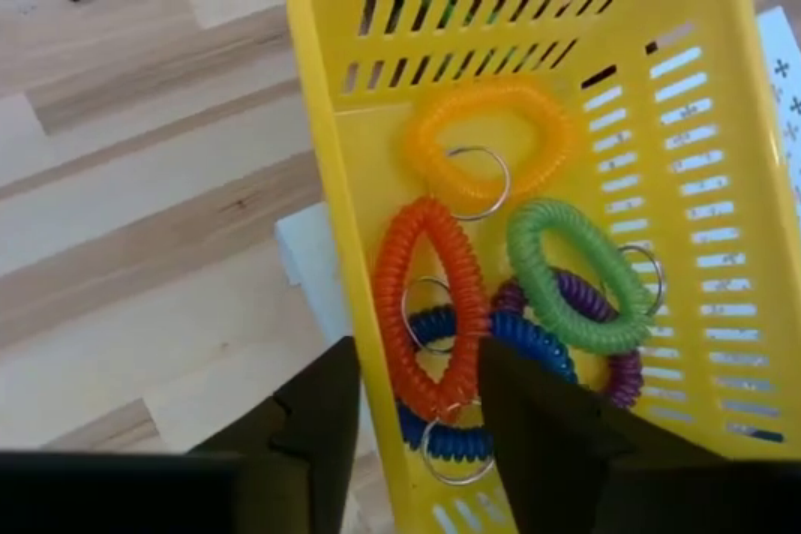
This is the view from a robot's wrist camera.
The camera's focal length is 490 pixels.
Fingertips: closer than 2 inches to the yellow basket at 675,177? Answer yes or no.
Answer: no
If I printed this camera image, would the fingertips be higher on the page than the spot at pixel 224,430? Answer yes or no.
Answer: yes
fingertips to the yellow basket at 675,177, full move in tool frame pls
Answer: right by 3.1 inches, then up by 1.2 inches, then forward by 1.9 inches
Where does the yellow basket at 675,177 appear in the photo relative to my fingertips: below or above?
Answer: above
